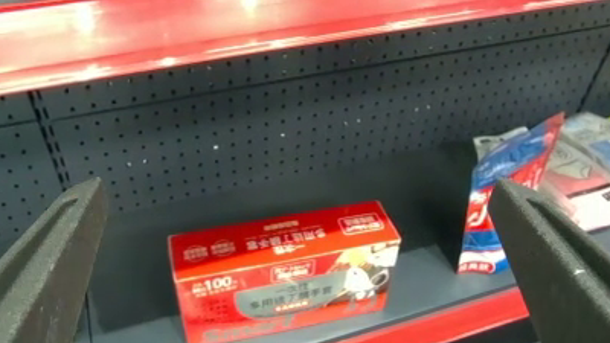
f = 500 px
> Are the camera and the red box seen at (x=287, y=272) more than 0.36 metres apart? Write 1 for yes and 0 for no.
1
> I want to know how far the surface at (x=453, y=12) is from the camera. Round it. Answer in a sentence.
The z-distance from the camera to the surface at (x=453, y=12) is 0.32 metres.
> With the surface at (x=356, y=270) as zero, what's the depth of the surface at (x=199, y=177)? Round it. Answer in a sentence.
Seen from the camera, the surface at (x=199, y=177) lies further off than the surface at (x=356, y=270) by about 0.21 metres.
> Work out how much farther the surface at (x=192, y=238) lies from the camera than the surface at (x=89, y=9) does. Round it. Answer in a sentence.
The depth of the surface at (x=192, y=238) minus the depth of the surface at (x=89, y=9) comes out to 0.27 metres.
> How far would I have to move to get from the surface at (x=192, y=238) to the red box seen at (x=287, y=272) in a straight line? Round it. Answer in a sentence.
The surface at (x=192, y=238) and the red box seen at (x=287, y=272) sit about 0.11 metres from each other.
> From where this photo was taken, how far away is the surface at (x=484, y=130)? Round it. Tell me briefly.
The depth at the surface at (x=484, y=130) is 0.90 metres.
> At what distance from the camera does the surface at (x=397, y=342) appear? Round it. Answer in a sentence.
From where the picture was taken, the surface at (x=397, y=342) is about 0.60 metres away.
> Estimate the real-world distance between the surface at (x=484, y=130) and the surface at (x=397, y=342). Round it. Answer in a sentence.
The surface at (x=397, y=342) lies at a distance from the surface at (x=484, y=130) of about 0.45 metres.
